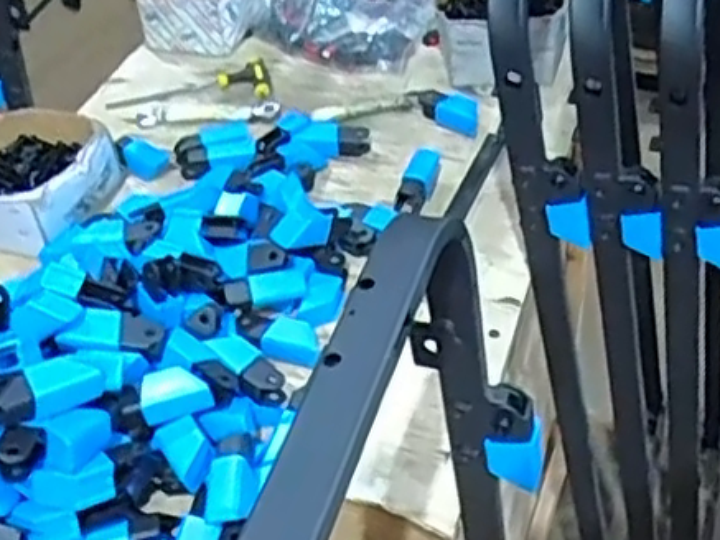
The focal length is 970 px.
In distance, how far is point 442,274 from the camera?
567 mm

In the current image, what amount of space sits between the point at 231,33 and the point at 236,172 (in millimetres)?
414

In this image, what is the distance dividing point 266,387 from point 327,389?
38.4 centimetres

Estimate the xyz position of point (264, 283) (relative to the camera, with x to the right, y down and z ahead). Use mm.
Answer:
(-89, 13, 896)

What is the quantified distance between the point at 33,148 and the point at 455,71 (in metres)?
0.533

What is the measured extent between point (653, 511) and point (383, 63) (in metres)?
0.659

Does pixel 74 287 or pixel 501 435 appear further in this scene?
pixel 74 287

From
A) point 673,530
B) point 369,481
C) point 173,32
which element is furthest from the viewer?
point 173,32

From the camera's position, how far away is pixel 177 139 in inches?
47.93

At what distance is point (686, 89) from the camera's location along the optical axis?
0.745 metres

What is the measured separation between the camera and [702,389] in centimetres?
98.9

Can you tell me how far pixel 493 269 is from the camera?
0.965m

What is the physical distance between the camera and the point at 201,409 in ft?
2.485

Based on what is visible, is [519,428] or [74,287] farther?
[74,287]

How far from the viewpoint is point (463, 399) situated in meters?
0.636

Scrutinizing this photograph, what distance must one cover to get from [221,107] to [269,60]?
14.8 centimetres

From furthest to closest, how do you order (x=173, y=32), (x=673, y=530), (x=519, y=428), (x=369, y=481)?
(x=173, y=32) → (x=673, y=530) → (x=369, y=481) → (x=519, y=428)

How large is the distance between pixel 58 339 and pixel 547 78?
2.394 ft

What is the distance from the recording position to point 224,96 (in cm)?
132.4

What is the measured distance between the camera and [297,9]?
145.6cm

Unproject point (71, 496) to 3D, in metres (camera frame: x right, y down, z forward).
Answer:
(-0.208, 0.163, 0.693)

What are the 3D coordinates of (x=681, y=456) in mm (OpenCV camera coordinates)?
(353, 205, 1070)

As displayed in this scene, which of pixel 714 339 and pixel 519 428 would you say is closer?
pixel 519 428
